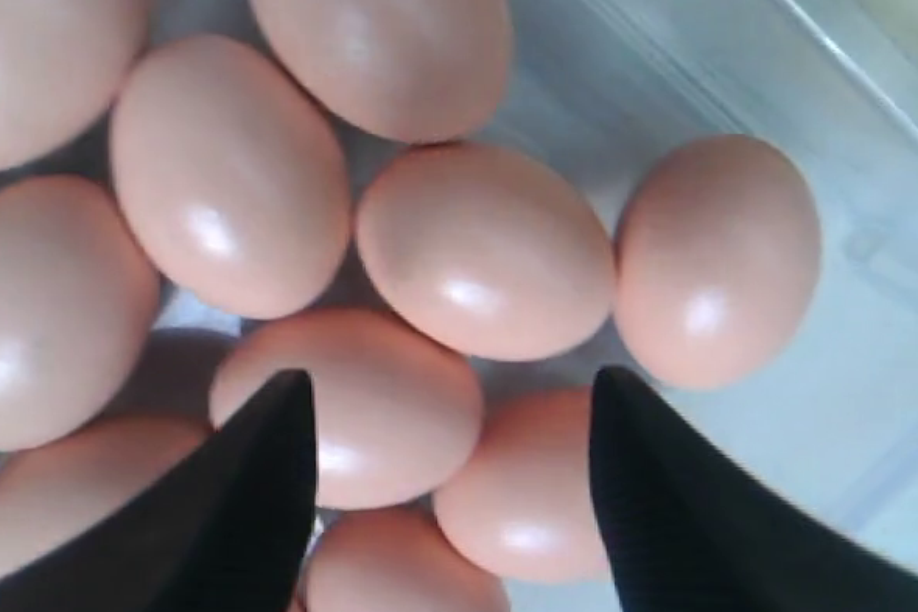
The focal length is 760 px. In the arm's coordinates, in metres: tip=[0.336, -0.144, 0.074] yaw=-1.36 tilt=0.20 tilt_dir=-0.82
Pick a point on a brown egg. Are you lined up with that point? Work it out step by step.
Brown egg: at (378, 0)
Going straight down, the gripper lands at: (423, 341)
Offset right in the image ≈ -0.008 m
Offset up in the image ≈ 0.064 m
Image right, in the arm's axes = (cos(yaw), sin(yaw)) = (cos(-1.36), sin(-1.36)) = (0.209, -0.978)
Image up, in the arm's axes = (-sin(yaw), cos(yaw)) = (0.978, 0.209)
Move = offset right × image right + offset up × image up = -0.008 × (0.209, -0.978) + 0.064 × (0.978, 0.209) = (0.061, 0.021) m
Target = tip + move = (0.336, -0.144) + (0.061, 0.021) = (0.397, -0.123) m
Distance to move = √(0.061² + 0.021²) = 0.065 m
Lined up (within 0.02 m)? 0.065 ≥ 0.02, so no
